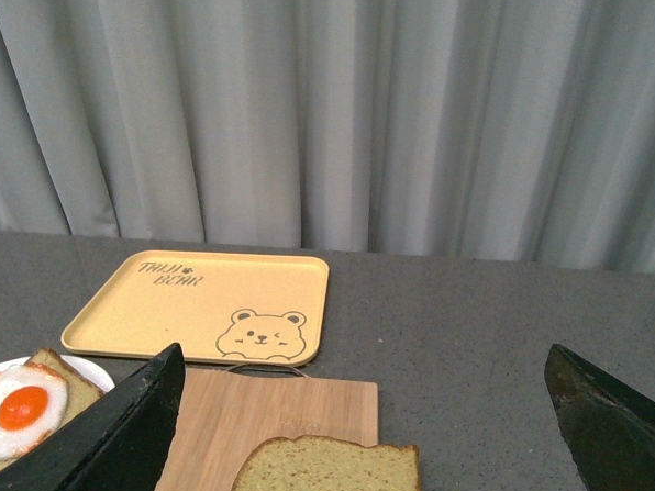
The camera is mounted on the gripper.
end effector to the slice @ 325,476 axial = 0.139 m
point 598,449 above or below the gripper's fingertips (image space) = below
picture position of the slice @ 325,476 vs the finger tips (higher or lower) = lower
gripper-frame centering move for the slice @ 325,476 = 0.004 m left and 0.258 m down
